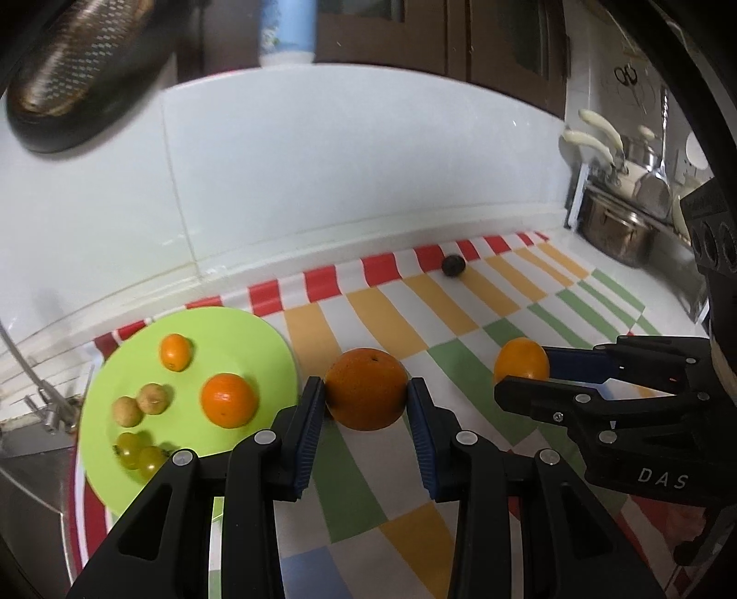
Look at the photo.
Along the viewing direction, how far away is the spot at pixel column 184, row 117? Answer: The depth is 6.6 inches.
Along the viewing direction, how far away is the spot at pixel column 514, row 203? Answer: The depth is 16.8 inches.
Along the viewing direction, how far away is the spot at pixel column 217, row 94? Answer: The depth is 6.7 inches.
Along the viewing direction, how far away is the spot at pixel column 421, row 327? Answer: The depth is 10.7 inches.
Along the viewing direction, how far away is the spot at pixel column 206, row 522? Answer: The depth is 2.1 inches.
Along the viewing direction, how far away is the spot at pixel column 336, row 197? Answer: The depth is 11.5 inches.
